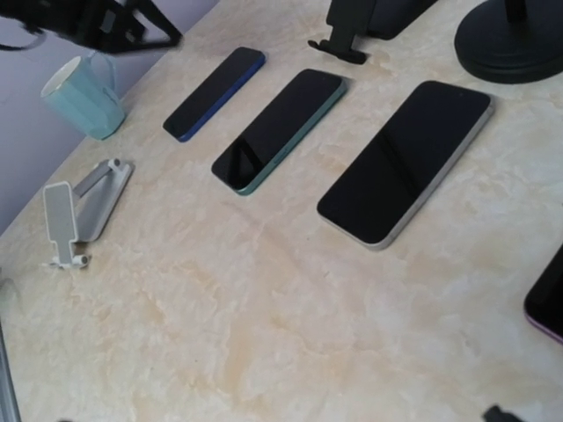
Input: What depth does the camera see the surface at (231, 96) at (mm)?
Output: Close to 519 mm.
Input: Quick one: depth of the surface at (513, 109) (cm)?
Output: 30.1 cm.
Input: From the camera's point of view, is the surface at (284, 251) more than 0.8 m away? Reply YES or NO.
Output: NO
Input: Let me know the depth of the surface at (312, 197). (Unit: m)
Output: Depth: 0.356 m.
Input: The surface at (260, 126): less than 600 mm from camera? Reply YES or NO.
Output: YES
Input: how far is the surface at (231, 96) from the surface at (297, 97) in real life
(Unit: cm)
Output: The distance is about 11.7 cm.
